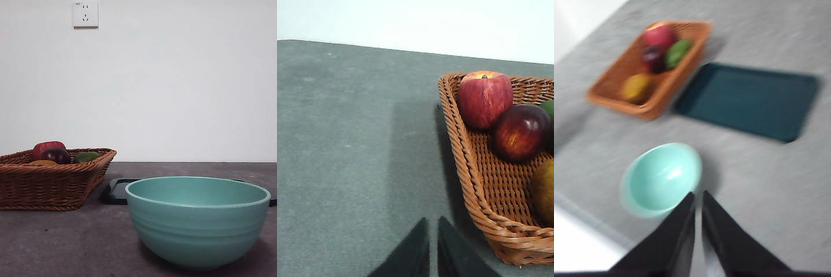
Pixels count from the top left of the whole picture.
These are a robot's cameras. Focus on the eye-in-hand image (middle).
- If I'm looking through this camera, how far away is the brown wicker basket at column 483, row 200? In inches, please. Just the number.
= 8.5
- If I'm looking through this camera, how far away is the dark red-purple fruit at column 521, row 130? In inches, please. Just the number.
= 12.7
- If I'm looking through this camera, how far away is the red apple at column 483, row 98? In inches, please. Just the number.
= 14.3
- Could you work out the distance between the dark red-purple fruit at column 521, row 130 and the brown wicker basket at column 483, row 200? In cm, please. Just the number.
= 13.4
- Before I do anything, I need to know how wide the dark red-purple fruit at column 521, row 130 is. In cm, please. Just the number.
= 6.7
